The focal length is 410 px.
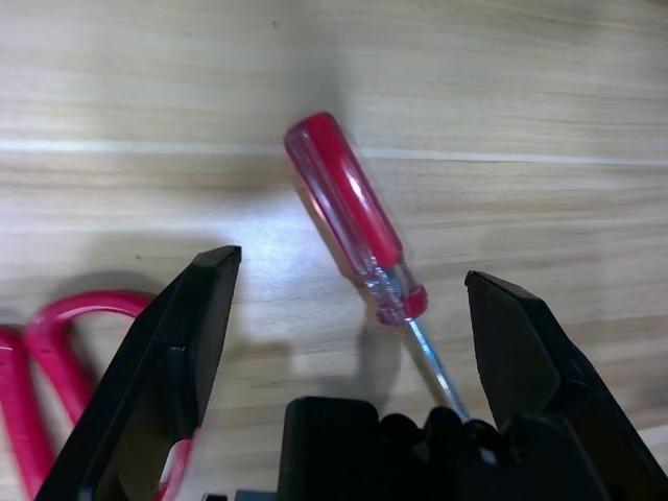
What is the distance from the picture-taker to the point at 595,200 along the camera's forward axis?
19.8 centimetres

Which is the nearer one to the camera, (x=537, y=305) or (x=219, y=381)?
(x=537, y=305)

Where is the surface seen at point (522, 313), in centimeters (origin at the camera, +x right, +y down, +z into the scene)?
(4.5, 1.4, 9.5)

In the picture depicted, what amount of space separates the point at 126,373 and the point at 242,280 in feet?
0.287

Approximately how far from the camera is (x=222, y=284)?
4.31 inches

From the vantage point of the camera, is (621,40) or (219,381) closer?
(219,381)

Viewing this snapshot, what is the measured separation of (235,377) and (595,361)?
16.8cm

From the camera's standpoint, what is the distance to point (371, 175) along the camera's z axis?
0.571 feet

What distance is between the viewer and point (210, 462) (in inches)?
6.07

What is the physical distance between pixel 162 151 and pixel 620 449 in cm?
16.0

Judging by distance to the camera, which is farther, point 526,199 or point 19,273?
point 526,199

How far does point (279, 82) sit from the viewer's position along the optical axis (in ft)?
0.551

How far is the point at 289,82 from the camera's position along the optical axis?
0.554 ft

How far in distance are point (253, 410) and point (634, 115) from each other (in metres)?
0.231

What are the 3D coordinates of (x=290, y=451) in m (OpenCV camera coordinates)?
(-0.005, 0.028, 0.058)

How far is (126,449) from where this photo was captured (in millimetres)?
65

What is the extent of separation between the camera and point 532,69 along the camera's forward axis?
19.3 cm

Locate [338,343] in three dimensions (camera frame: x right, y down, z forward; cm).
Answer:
(0.4, 3.7, 16.7)

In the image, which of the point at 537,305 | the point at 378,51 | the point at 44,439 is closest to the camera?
the point at 537,305

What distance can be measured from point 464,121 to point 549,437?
153mm

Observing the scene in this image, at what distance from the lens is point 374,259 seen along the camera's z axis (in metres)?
0.157

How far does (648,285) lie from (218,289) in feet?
0.700

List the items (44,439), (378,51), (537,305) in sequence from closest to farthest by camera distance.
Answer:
(537,305) → (44,439) → (378,51)
